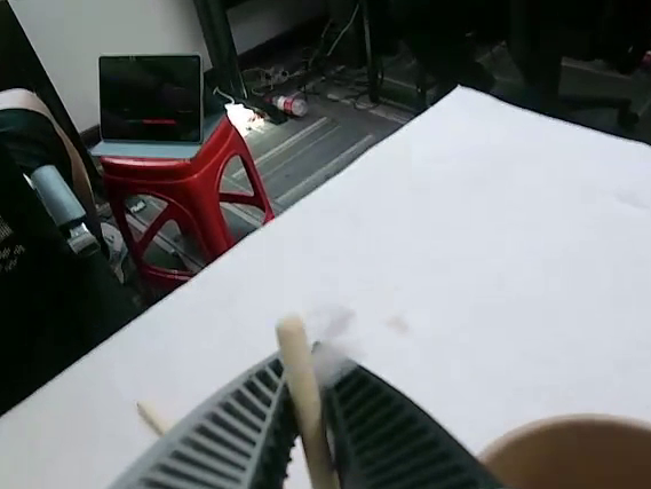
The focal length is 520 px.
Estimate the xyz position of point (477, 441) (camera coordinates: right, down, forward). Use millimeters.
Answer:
(90, 117, 303)

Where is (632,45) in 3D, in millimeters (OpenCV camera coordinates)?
(856, -556, 1435)

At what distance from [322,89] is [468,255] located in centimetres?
201.2

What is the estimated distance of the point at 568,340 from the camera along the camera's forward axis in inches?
13.51

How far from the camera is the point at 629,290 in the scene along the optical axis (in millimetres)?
365

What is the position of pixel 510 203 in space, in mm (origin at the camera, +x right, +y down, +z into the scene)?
(162, -36, 449)

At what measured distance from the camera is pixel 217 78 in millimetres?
2236

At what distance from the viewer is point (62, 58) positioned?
189.5 centimetres

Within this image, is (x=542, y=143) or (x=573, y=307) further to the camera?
(x=542, y=143)

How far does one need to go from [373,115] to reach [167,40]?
2.858ft

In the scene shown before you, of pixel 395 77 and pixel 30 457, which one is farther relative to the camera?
pixel 395 77

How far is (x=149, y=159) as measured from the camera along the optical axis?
3.887 feet

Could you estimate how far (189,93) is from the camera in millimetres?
1184

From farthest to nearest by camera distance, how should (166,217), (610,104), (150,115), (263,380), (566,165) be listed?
(610,104), (166,217), (150,115), (566,165), (263,380)

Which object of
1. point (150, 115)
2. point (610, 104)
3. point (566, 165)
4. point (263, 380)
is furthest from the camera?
point (610, 104)

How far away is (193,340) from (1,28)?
148.5cm

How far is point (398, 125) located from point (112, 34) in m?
1.121

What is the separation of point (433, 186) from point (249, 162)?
3.271ft

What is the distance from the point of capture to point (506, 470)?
0.120 metres

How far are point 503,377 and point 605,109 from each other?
1859 millimetres

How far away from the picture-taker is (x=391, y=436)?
0.317ft

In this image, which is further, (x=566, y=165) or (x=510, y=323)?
(x=566, y=165)

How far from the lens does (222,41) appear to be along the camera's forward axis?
2.105 metres
